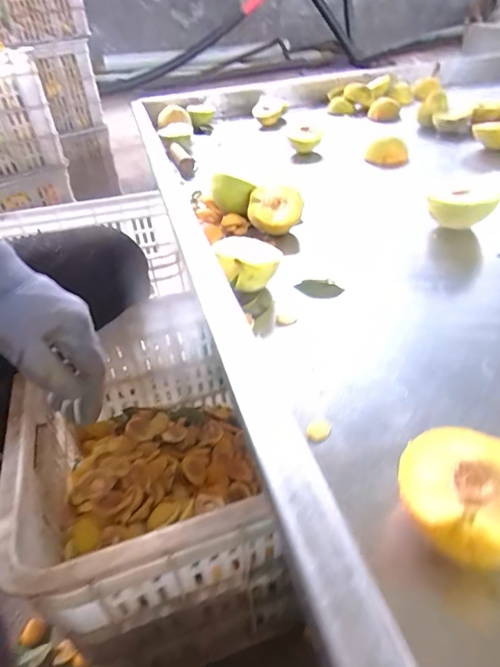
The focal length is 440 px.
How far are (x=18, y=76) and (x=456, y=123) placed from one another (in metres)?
0.958

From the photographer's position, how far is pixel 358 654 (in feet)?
0.405

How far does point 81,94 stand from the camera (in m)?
1.490

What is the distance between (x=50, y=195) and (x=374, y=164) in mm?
902

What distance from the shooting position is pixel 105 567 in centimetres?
31.7

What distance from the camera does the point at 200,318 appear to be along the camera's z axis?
622 mm

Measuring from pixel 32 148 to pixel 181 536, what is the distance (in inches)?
43.79

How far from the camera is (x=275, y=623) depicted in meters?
0.480

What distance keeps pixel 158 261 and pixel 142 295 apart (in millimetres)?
139

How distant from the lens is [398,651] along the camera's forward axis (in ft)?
0.405

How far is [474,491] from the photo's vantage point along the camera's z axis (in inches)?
7.04

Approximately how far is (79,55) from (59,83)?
4.55 inches

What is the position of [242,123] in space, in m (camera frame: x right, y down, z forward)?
(-0.016, -0.430, 0.896)

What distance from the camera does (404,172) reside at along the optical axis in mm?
600

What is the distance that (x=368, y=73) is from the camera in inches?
38.48

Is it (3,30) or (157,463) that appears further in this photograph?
(3,30)

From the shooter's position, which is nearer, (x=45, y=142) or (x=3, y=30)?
(x=45, y=142)

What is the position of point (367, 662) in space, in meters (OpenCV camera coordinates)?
(0.033, 0.091, 0.122)

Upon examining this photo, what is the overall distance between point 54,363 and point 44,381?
0.015 meters

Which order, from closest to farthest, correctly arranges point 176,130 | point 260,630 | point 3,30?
point 260,630 → point 176,130 → point 3,30

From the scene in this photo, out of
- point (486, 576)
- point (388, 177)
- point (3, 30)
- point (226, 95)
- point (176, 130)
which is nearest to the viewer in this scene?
point (486, 576)

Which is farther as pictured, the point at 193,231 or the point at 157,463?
the point at 157,463

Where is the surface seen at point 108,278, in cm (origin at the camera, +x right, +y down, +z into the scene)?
(-18.4, -7.1, 57.0)
